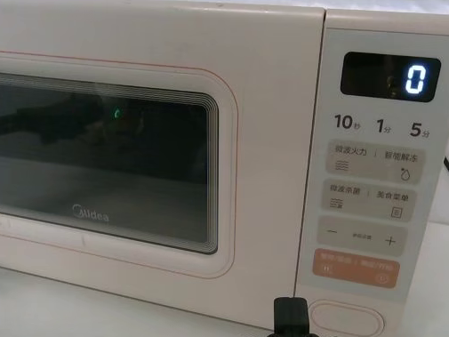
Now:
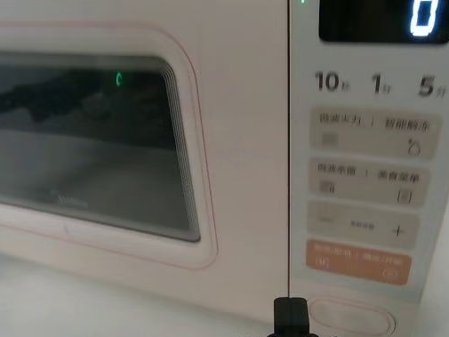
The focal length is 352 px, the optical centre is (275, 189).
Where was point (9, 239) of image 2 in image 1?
[16, 252]
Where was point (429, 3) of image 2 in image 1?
[419, 72]
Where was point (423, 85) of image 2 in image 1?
[413, 128]
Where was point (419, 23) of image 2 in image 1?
[412, 86]
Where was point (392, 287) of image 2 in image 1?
[383, 290]
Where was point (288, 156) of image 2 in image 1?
[307, 177]
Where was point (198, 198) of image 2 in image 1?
[222, 213]
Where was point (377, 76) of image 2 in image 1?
[381, 120]
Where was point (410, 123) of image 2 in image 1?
[403, 155]
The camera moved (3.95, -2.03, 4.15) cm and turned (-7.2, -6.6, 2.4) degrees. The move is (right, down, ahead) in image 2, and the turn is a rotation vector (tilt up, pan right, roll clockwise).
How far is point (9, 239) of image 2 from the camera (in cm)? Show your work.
Match in image 1: (16, 252)
Lens distortion: small
Without the rotation = (16, 252) rotated by (7.2, 6.6, -2.4) degrees = (79, 213)
Disparity in x = 79 - 9 = 70 px
Pixels from centre = 79 - 275 = -196 px
Depth = (focal length · move right - pixels from centre · move ahead) / disparity = (352 · 3.95 - (-196) · 4.15) / 70 = (1390.4 - (-813.4)) / 70 = 2203.8 / 70 = 31.5 cm
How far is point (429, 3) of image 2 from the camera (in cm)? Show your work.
Match in image 1: (419, 72)
Lens distortion: small
Without the rotation = (419, 72) rotated by (7.2, 6.6, -2.4) degrees = (472, 4)
Disparity in x = 472 - 429 = 43 px
Pixels from centre = 472 - 275 = 197 px
Depth = (focal length · move right - pixels from centre · move ahead) / disparity = (352 · 3.95 - 197 · 4.15) / 43 = (1390.4 - 817.55) / 43 = 572.85 / 43 = 13.3 cm
